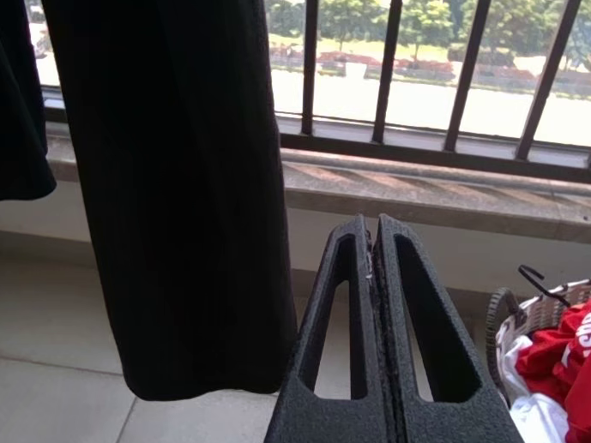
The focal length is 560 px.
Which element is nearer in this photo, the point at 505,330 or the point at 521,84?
the point at 505,330

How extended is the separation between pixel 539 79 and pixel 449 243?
1.035 feet

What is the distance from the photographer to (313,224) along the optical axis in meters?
1.039

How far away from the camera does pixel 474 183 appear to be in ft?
3.306

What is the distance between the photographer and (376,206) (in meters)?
0.987

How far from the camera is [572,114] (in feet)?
3.155

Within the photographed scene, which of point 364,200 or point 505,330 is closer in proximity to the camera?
point 505,330

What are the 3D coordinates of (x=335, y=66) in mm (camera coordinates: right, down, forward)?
(68, -266, 973)

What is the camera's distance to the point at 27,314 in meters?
1.108

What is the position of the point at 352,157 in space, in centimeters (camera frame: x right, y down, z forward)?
(10.2, -11.7, 102.7)

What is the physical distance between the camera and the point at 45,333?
1.075 meters

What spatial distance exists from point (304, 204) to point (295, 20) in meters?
0.306

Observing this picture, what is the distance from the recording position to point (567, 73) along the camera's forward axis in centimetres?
91.3

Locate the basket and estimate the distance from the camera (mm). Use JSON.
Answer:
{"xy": [570, 293], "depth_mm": 734}

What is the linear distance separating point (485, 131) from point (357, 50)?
0.276 meters

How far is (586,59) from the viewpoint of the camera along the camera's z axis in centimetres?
89.4

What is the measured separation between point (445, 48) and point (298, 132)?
0.949 ft
